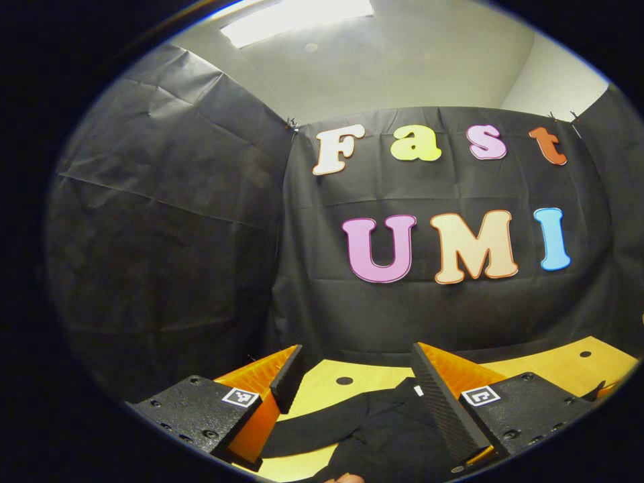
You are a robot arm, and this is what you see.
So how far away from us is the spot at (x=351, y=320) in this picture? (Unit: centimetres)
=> About 81.7 cm from the camera.
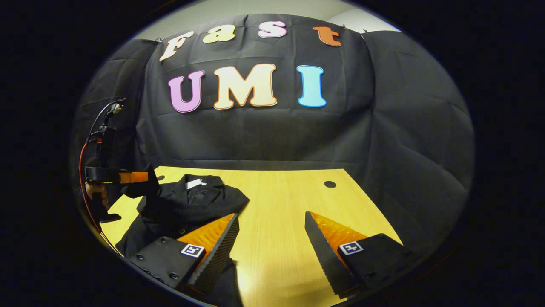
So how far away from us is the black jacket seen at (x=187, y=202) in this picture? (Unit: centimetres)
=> About 42.0 cm from the camera.
